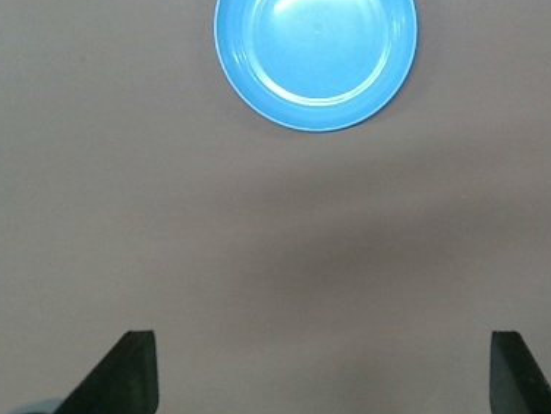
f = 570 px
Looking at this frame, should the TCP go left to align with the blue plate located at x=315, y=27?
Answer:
yes
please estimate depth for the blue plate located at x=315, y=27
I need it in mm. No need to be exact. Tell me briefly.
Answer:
568 mm.
